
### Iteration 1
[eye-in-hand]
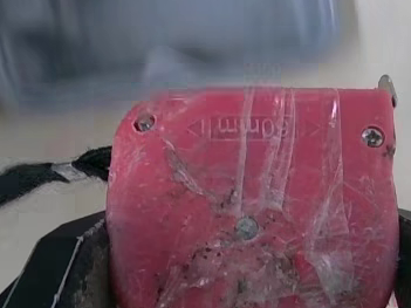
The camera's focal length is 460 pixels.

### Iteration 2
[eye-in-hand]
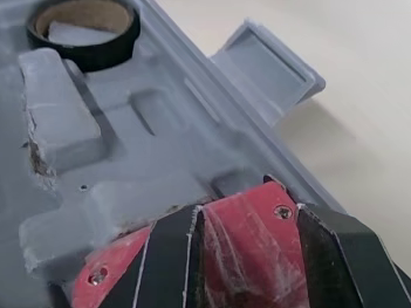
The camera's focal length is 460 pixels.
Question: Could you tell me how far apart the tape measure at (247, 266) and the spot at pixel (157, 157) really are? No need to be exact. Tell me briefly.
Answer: Somewhere around 6 centimetres.

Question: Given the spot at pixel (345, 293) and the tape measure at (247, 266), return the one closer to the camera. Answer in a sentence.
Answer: Pretty sure it's the spot at pixel (345, 293).

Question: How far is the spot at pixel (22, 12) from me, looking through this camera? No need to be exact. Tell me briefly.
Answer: Around 19 centimetres.

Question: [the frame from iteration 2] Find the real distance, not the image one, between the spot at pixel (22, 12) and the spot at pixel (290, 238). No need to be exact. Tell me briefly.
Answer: Roughly 15 centimetres.

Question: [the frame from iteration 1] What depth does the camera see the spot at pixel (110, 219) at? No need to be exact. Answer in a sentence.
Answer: I'd say 9 centimetres.

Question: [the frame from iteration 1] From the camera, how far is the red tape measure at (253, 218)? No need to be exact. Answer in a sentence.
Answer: The depth is 8 centimetres.

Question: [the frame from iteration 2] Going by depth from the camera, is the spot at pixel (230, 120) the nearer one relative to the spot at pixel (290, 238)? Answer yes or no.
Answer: no

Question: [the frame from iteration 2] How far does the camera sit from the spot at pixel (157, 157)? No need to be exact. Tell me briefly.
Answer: 14 centimetres from the camera.

